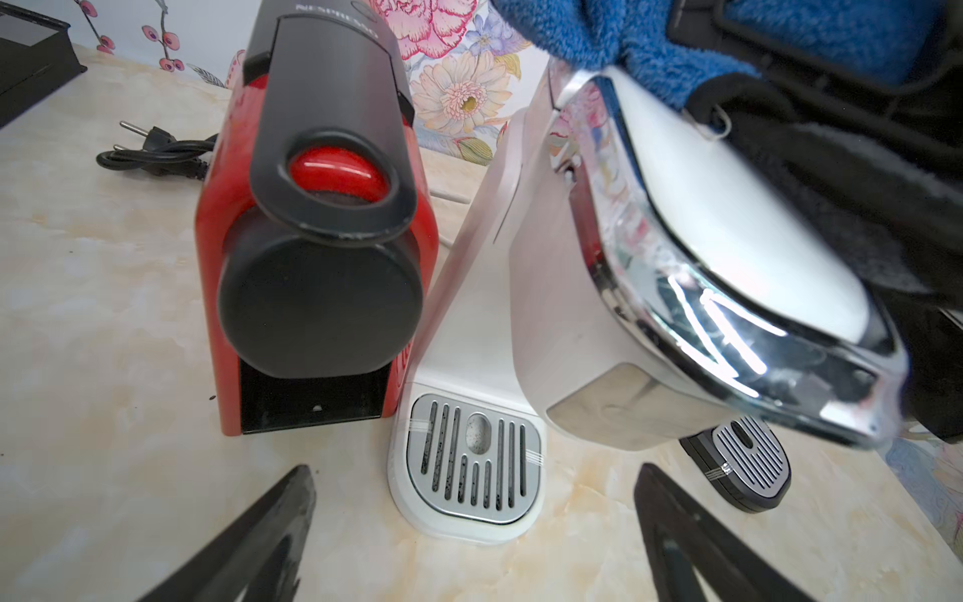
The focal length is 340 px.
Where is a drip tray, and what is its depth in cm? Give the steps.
Location: (473, 448)
Endpoints: (407, 446), (539, 479)
Apparent size = √((539 - 407)² + (479 - 446)²) = 136 px
Physical size ≈ 9.9 cm
Depth = focal length × physical size / apparent size = 340 × 9.9 / 136 = 24.8 cm
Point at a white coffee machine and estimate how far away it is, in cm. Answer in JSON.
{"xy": [640, 308], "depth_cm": 7.1}
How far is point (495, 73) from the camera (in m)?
0.464
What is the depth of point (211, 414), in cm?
21.5
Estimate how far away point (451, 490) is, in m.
0.220
